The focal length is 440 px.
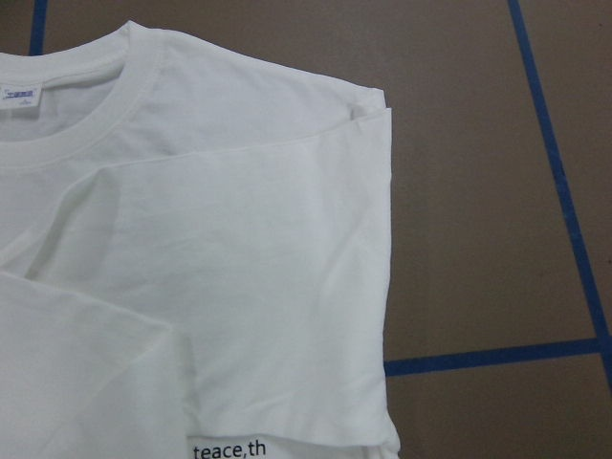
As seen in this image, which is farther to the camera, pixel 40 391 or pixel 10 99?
pixel 10 99

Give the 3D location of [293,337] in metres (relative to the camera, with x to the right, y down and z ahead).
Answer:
(-0.009, 0.072, 0.294)

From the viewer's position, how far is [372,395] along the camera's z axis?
282 mm

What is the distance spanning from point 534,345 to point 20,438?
1.097 feet

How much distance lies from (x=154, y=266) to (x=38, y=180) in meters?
0.107

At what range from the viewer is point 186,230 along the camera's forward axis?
31.1 centimetres

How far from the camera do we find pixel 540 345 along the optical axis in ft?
0.996

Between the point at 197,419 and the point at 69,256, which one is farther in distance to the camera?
the point at 69,256

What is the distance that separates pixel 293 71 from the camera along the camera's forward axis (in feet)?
1.160

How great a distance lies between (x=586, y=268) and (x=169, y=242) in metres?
0.300

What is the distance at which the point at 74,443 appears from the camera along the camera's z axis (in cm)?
26.6

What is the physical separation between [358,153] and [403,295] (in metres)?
0.108

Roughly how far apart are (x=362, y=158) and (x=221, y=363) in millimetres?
174

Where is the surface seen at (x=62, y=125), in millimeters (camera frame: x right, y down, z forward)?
(-182, -76, 329)

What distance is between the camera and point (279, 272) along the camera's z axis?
30.6cm

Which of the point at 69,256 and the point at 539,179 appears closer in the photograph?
the point at 69,256

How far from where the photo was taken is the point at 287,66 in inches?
13.98

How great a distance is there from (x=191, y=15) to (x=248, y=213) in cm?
17.9

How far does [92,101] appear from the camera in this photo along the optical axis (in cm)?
33.6

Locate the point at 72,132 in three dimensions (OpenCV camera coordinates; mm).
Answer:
(-174, -71, 328)

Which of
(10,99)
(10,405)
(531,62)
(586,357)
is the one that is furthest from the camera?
(531,62)

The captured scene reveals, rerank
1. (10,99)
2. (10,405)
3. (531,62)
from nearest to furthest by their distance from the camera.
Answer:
1. (10,405)
2. (10,99)
3. (531,62)

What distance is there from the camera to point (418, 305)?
30.7 cm
